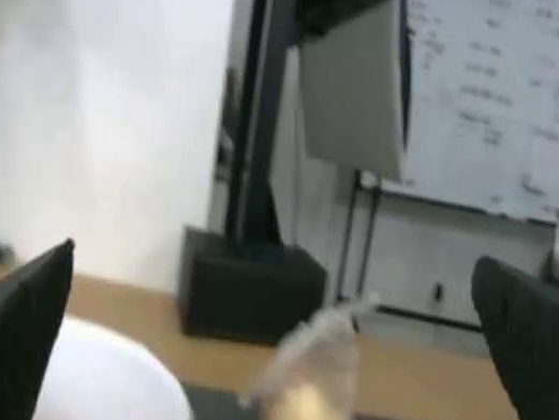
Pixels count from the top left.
Question: How far away does point (195, 347) sit from the point where this was shot?
Answer: 0.71 metres

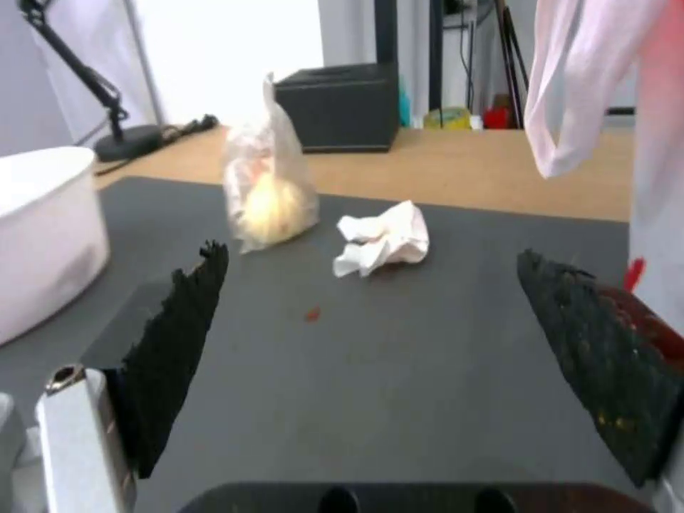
Question: How far away does point (666, 385) sit from the point where this was shot?
Answer: 0.07 metres

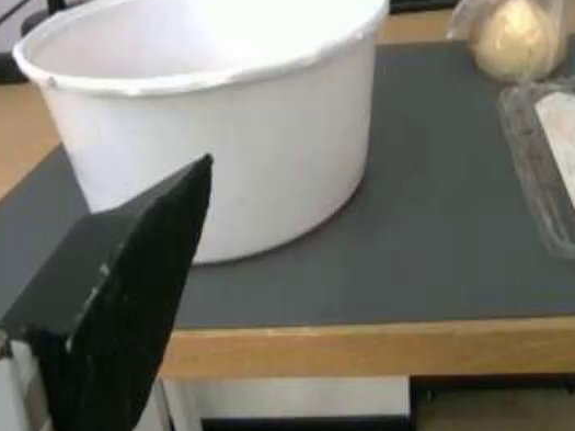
Question: How far away does point (568, 83) sit from the point where this was shot?
Answer: 0.42 metres

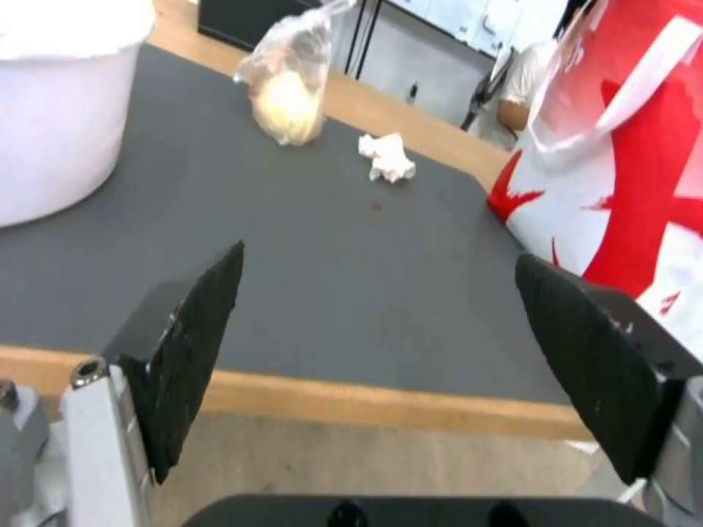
Question: How far away does point (406, 376) sit from the point where this was shot?
Answer: 0.26 metres

